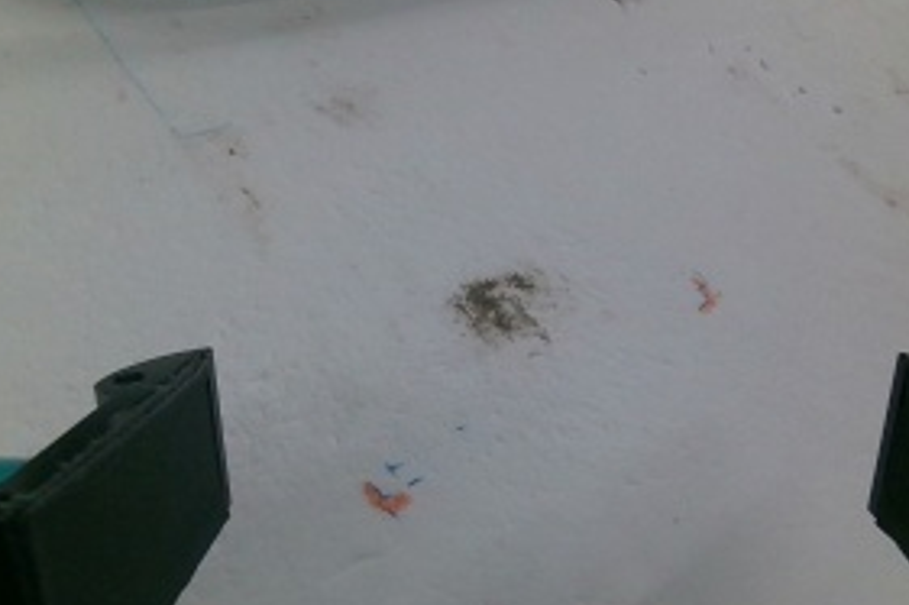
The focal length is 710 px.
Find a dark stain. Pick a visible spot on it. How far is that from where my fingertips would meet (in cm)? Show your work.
Where the fingertips would meet: pixel (539, 389), depth ≈ 11.4 cm
Dark stain: pixel (496, 302), depth ≈ 16.5 cm
Forward = object depth − fingertip depth = 16.5 − 11.4 = 5.1 cm
Right of the fingertips ≈ -0.6 cm
Down from the fingertips ≈ -1.7 cm
Distance = √(forward² + right² + down²) = √(5.1² + (-0.6)² + (-1.7)²) = 5.4 cm
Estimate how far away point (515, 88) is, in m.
0.212
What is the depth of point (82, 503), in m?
0.062
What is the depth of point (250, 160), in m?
0.172
